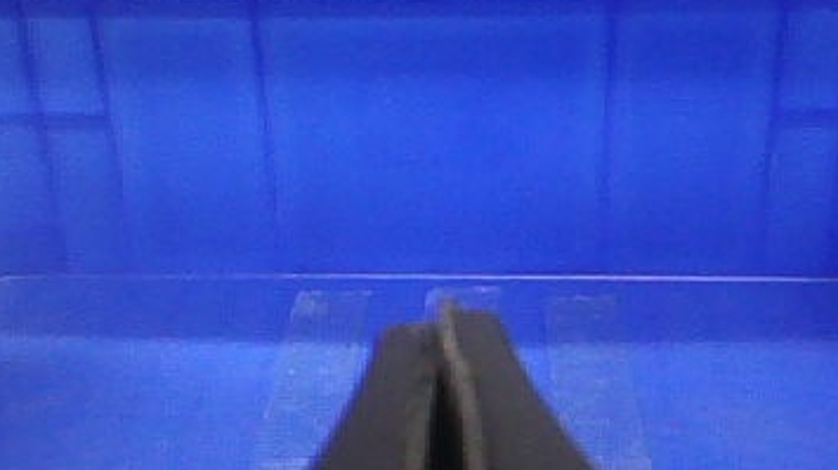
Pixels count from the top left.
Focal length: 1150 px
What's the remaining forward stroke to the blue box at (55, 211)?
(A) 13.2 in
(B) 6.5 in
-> A
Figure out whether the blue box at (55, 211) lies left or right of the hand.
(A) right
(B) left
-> B
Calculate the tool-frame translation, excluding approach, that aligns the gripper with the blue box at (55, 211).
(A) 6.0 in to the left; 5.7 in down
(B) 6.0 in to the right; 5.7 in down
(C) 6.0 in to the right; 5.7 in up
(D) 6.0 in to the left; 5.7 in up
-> A
